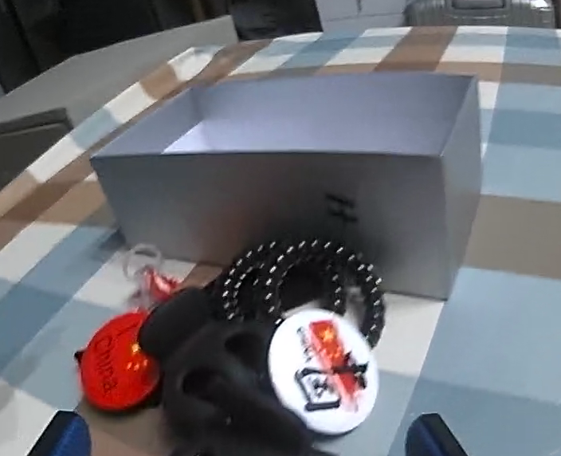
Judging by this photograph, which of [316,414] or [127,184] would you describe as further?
[127,184]

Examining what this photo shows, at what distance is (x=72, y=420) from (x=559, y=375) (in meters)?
0.155

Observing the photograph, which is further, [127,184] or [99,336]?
[127,184]

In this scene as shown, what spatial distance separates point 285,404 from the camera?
141mm

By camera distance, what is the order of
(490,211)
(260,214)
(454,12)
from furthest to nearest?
(454,12) > (490,211) > (260,214)

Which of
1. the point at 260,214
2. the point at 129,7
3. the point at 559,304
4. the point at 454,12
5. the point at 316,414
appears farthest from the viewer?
the point at 129,7

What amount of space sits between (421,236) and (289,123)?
14.1cm

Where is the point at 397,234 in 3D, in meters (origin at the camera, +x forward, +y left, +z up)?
(0.185, -0.045, -0.002)

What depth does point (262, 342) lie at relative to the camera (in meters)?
0.157

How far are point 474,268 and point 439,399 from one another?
0.234 feet

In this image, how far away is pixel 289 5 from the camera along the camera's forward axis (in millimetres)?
1966

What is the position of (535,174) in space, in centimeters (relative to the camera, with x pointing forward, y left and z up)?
(25.3, -14.5, 3.3)

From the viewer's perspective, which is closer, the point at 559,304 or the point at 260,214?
the point at 559,304

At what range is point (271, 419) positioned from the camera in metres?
0.124

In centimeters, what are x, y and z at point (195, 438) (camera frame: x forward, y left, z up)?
(13.3, 2.5, -6.1)

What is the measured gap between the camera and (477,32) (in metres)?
0.538

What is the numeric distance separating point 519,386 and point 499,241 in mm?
83

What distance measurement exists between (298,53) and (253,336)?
0.501 m

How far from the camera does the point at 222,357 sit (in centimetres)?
15.2

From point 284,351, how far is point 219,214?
0.092 m

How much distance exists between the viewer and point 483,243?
0.216 meters

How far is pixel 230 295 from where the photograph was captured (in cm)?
19.4

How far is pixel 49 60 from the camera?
2.337 meters
